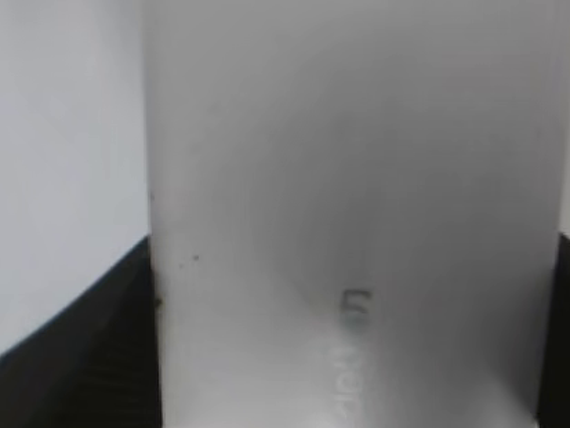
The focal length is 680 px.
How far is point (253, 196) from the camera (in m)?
0.095
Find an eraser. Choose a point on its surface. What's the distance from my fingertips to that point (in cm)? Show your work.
Where the fingertips would meet: at (350, 275), depth ≈ 12.1 cm
Eraser: at (354, 131), depth ≈ 9.3 cm
Forward = object depth - fingertip depth = 9.3 - 12.1 = -2.8 cm
Right of the fingertips ≈ 0.1 cm
Down from the fingertips ≈ -2.6 cm
Total distance = √(forward² + right² + down²) = √((-2.8)² + 0.1² + (-2.6)²) = 3.8 cm
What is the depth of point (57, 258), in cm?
19.4
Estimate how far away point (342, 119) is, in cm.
9.3
